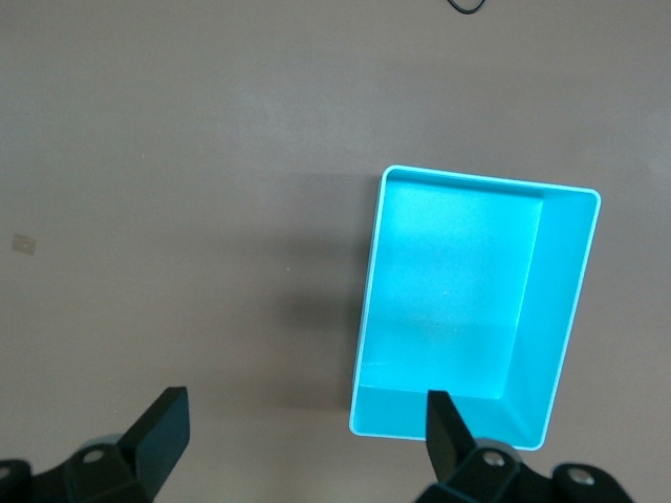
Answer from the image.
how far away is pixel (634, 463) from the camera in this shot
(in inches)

24.2 in

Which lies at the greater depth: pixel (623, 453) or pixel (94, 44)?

pixel (623, 453)

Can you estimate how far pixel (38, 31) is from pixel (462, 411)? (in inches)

28.5 in

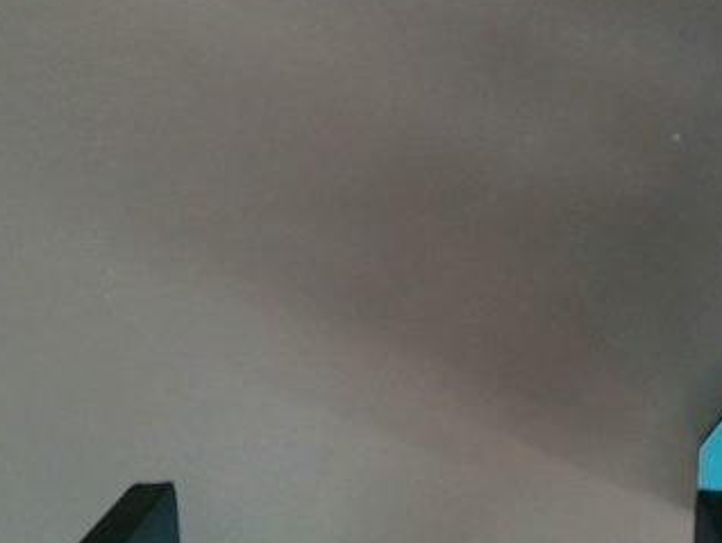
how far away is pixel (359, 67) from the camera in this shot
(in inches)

16.5 in

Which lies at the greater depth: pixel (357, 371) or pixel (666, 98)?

pixel (357, 371)

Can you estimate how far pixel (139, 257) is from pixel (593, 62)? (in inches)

10.7 in

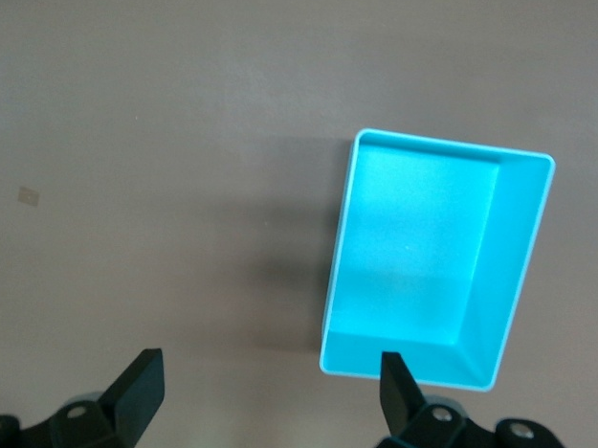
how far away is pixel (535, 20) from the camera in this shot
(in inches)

19.5 in

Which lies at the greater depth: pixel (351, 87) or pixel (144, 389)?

pixel (351, 87)

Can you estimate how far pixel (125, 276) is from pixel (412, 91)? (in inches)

19.9 in

